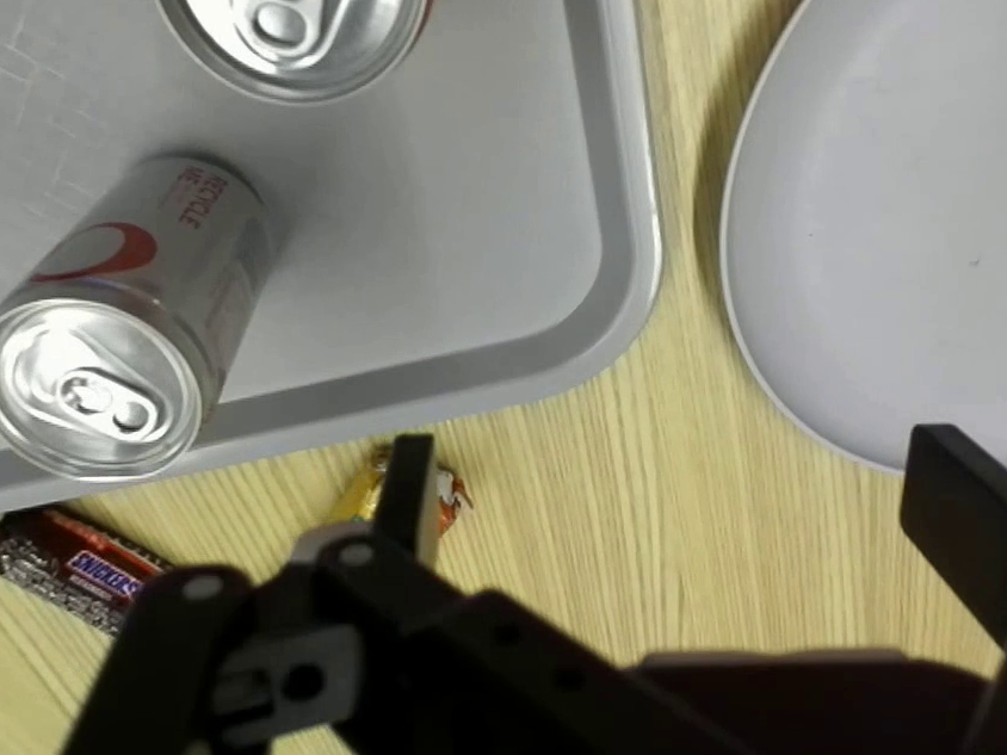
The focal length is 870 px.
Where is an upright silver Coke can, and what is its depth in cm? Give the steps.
Position in the image: (129, 268)
Edge pixels: (58, 246), (218, 399)
Size in pixels = sqrt((218 - 58)^2 + (399 - 246)^2) = 221 px
Real size: about 5.6 cm
Depth = focal length * real size / size in pixels = 870 * 5.6 / 221 = 22.0 cm
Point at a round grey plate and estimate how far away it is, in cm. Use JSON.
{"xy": [1001, 186], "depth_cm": 31.6}
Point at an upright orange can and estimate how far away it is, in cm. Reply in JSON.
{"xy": [291, 18], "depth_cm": 17.7}
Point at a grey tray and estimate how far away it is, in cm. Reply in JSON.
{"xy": [452, 243], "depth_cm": 31.4}
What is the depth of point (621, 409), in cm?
36.3
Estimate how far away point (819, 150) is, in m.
0.303
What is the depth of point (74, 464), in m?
0.226
